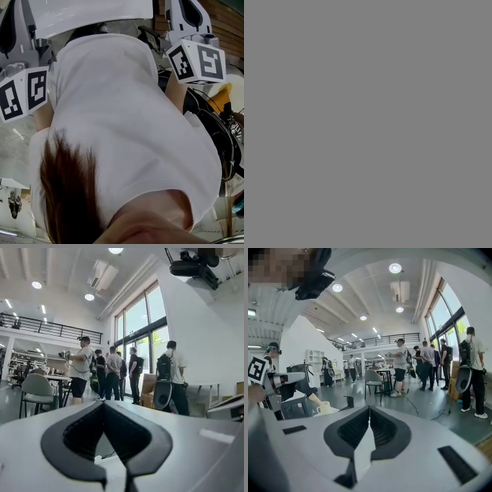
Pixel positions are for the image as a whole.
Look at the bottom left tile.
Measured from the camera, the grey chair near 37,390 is 119 centimeters away.
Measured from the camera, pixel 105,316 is 681 centimeters away.
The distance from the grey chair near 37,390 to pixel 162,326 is 391 centimeters.
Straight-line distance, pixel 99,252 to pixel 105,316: 409 centimeters.
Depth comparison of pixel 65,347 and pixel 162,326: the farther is pixel 65,347.
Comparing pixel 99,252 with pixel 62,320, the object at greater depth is pixel 62,320.
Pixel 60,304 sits 550 centimeters from the camera.
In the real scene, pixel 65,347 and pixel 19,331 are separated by 286 centimeters, point to point.
